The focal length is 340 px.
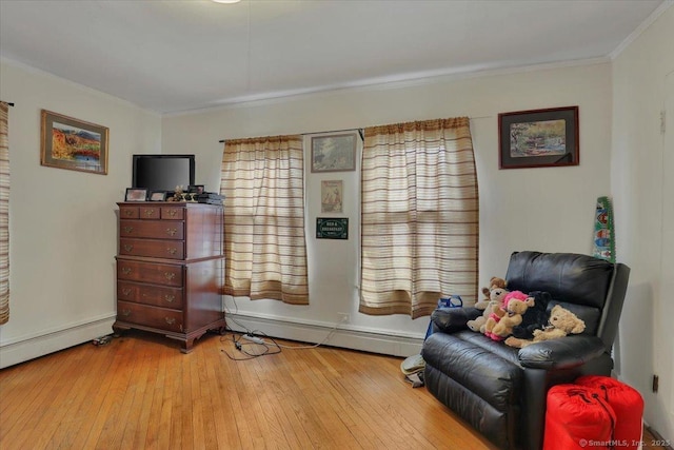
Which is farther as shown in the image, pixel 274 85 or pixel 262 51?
pixel 274 85

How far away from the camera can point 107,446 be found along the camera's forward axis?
5.86ft

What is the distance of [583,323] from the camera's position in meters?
1.92

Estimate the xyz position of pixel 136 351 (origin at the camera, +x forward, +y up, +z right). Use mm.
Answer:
(3057, -1138, -1807)

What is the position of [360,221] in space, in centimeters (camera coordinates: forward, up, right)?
(310, 3, 22)

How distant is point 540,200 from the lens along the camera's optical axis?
104 inches

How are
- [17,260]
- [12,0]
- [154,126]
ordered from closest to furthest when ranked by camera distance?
[12,0], [17,260], [154,126]

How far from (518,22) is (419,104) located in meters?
0.96

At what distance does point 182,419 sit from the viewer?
6.66 feet

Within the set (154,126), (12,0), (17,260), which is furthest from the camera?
(154,126)

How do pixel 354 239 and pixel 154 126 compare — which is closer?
pixel 354 239

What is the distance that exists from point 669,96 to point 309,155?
2.55 m

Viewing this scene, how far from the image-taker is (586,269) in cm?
203

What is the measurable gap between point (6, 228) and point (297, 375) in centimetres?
249

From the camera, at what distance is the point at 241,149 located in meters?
3.50

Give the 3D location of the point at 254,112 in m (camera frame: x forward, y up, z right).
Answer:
(3.54, 1.18, -0.86)

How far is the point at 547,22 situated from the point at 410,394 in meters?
2.58

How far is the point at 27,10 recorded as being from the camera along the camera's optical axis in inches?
79.0

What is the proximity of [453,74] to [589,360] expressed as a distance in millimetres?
2279

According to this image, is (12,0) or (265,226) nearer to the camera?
(12,0)

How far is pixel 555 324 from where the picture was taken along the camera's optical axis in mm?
1945

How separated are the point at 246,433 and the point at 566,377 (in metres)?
1.71

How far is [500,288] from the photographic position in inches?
93.3
